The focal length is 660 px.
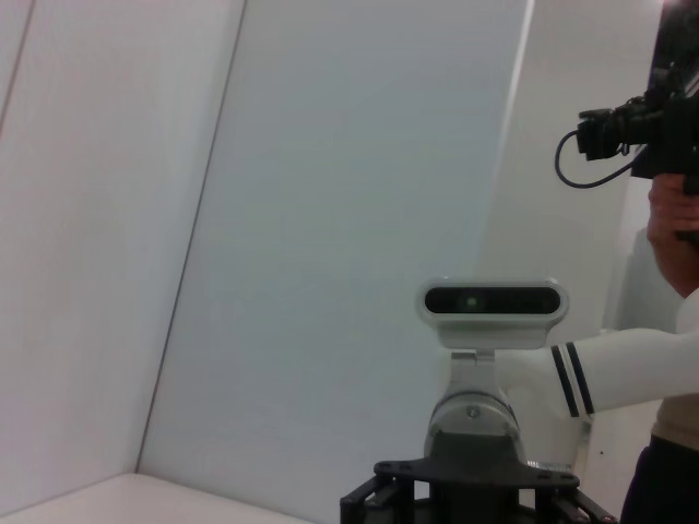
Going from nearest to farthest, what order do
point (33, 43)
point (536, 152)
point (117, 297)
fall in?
point (33, 43) < point (117, 297) < point (536, 152)

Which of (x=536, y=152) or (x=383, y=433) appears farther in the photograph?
(x=536, y=152)

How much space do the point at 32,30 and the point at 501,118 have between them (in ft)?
1.644

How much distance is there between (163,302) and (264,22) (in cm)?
37.5

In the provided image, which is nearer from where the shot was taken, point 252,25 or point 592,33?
point 252,25

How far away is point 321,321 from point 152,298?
203 millimetres

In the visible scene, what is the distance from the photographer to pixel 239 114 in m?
0.841

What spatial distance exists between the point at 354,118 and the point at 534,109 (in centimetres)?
71.3

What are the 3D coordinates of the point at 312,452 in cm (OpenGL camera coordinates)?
(-3.5, -22.4, -79.7)

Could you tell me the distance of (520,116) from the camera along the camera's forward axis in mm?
1401

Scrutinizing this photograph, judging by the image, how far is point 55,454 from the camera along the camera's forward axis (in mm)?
688

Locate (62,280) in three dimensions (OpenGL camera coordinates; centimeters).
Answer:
(-26.4, -1.4, -63.4)

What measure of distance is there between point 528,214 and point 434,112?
644 millimetres

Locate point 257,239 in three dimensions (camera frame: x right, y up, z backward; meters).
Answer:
(-0.106, 0.032, -0.826)

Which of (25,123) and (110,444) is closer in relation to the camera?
(25,123)

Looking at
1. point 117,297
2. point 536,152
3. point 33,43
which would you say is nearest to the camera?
point 33,43

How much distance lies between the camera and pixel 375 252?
0.798 metres

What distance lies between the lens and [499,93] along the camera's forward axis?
78.7 cm

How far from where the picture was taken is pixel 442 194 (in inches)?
31.05

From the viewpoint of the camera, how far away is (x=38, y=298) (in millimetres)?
610

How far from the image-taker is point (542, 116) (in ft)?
4.573

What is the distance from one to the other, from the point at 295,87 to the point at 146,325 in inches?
13.52

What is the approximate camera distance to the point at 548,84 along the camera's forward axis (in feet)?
4.591
